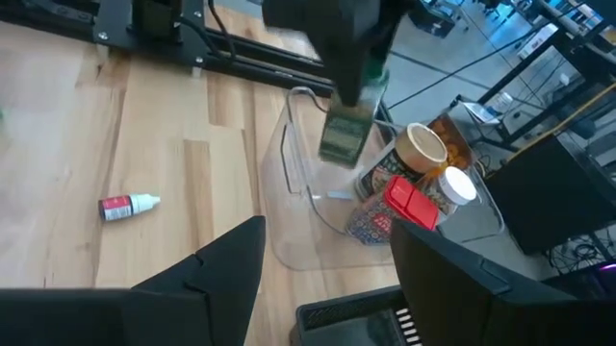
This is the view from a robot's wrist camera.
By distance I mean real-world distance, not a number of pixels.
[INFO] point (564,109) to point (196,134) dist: 2.99 m
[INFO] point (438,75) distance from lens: 3.22 m
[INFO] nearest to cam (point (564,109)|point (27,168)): Point (27,168)
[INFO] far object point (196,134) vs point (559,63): Point (559,63)
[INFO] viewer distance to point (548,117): 2.50 m
